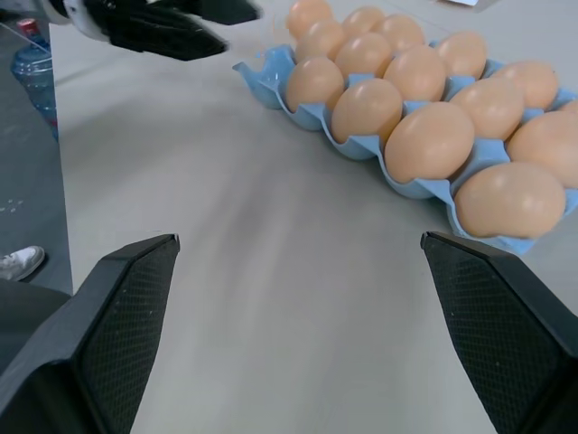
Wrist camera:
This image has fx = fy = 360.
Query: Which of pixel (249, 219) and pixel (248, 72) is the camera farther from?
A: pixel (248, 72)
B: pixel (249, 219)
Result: A
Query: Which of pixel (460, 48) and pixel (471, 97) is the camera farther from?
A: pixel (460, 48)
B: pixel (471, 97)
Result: A
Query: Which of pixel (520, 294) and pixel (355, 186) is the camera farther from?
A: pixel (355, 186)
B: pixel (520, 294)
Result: A
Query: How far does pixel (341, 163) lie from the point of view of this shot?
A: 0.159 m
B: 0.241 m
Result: B
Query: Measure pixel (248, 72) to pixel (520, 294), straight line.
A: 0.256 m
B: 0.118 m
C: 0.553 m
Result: A
